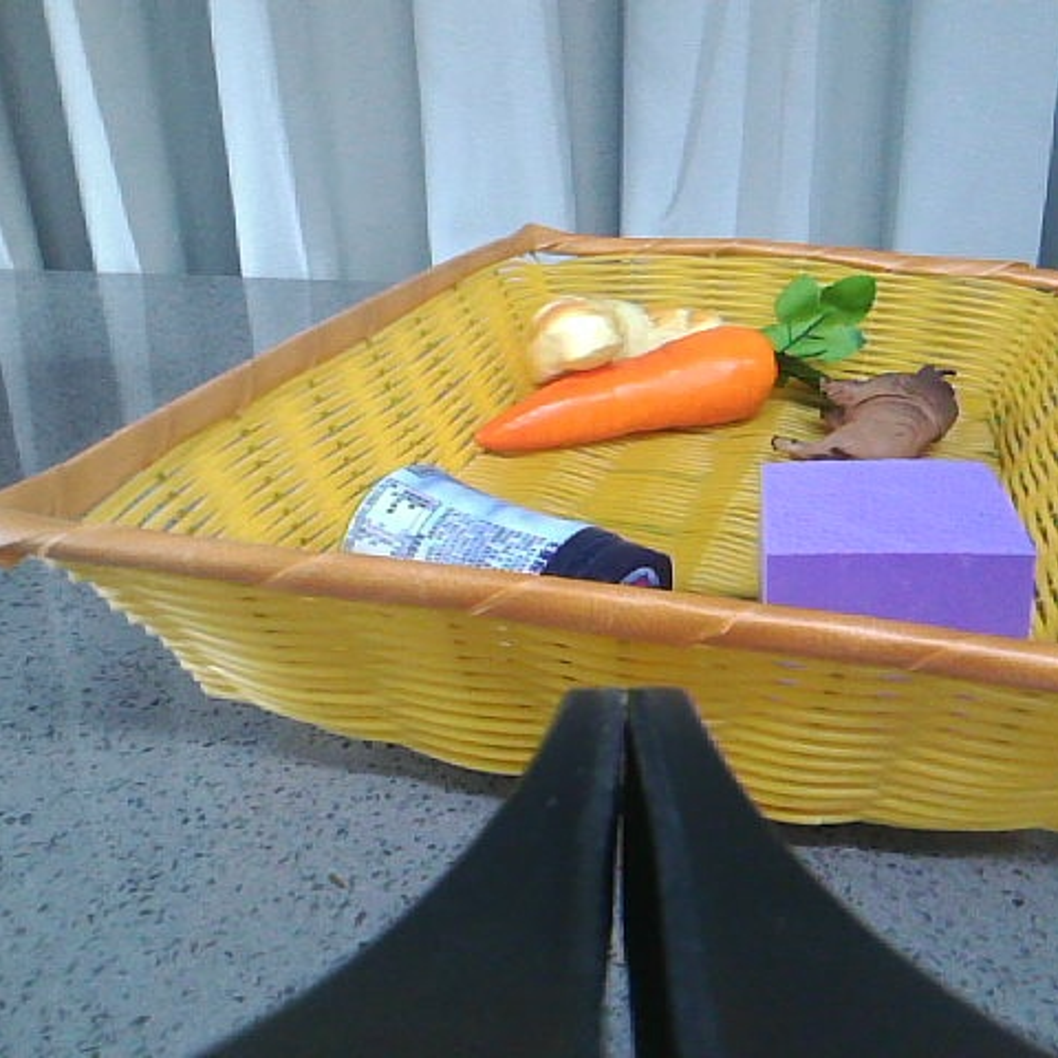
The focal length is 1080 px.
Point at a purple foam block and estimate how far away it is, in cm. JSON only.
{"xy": [878, 538], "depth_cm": 25.4}
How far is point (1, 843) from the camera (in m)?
0.263
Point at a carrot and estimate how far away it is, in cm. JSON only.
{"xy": [710, 375], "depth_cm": 46.8}
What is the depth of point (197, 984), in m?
0.227
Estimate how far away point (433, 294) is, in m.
0.461
